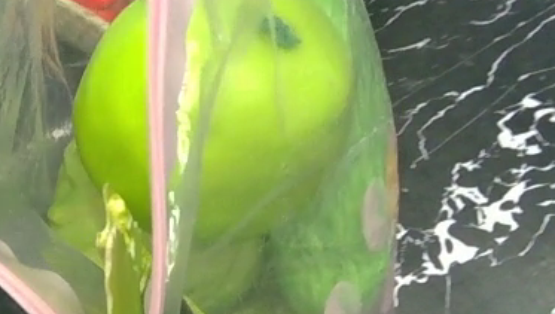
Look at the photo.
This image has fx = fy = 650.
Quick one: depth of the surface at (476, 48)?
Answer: 47.5 centimeters
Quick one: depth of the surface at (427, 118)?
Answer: 45.2 centimeters
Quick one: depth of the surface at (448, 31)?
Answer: 48.3 centimeters
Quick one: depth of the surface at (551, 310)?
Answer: 38.8 centimeters
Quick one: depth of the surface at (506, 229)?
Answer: 41.1 centimeters
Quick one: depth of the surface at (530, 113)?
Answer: 44.8 centimeters
